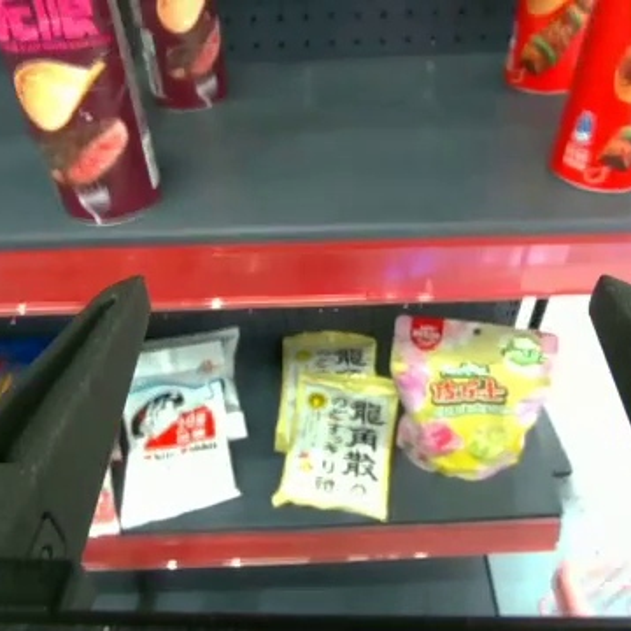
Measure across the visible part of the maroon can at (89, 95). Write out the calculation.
Actual size ≈ 6.1 cm
Opposite edges: (27, 120), (130, 80)
Apparent size = √((130 - 27)² + (120 - 80)²) = 110 px
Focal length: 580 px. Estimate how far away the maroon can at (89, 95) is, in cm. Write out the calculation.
Depth = focal length × actual size / apparent size = 580 × 6.1 / 110 = 32.2 cm
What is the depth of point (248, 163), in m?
0.416
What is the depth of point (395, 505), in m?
0.673
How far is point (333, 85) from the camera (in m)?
0.517
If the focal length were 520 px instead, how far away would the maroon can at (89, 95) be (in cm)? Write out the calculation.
Depth = focal length × actual size / apparent size = 520 × 6.1 / 110 = 28.8 cm
